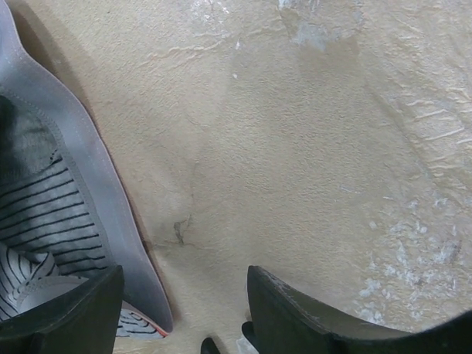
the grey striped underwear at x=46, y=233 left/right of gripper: Left
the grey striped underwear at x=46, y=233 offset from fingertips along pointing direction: 4 centimetres
